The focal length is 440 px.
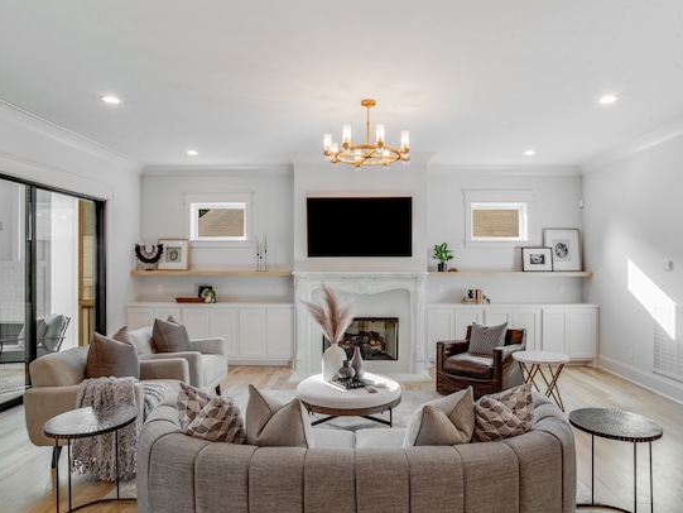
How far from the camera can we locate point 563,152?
5277 millimetres

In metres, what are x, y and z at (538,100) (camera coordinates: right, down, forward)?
(1.62, -1.28, 3.60)

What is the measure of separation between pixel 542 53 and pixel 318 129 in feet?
7.40

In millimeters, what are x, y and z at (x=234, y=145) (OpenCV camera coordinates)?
(-1227, -1269, 5161)

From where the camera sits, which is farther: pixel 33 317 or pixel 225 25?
pixel 33 317

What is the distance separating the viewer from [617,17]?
2.35 metres

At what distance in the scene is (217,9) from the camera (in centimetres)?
237

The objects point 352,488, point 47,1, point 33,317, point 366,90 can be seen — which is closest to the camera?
point 352,488

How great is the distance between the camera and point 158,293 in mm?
6376

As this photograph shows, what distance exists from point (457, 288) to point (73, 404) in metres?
4.69

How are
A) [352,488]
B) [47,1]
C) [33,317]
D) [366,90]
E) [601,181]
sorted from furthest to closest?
[601,181]
[33,317]
[366,90]
[47,1]
[352,488]

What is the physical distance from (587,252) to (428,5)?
4894 mm

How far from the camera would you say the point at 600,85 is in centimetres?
326

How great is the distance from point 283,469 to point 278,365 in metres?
4.40

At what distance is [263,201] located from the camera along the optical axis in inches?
248

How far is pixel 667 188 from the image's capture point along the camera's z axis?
4.42m

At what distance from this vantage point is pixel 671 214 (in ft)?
14.3

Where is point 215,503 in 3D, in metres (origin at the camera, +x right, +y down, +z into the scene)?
(-0.47, 0.92, 1.67)

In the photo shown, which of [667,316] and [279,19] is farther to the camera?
[667,316]

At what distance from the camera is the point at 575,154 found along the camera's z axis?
5401mm

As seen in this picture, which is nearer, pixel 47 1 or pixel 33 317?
pixel 47 1

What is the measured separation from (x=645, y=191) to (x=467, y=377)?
289 cm

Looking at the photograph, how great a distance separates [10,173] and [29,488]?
2692mm
